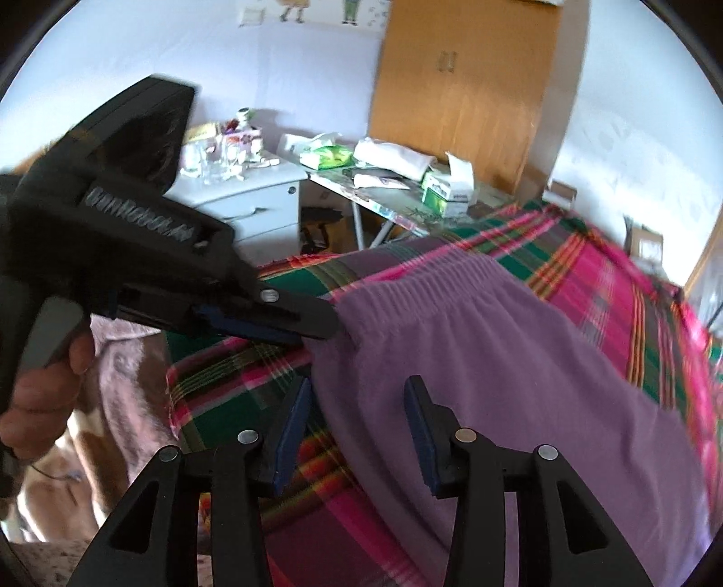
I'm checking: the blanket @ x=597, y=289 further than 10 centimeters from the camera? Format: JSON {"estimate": true}
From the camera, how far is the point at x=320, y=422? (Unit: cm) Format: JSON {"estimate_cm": 12.3}
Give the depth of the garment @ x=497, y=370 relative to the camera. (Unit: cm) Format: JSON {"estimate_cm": 12.8}
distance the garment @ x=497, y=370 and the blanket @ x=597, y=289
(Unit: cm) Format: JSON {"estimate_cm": 26.1}
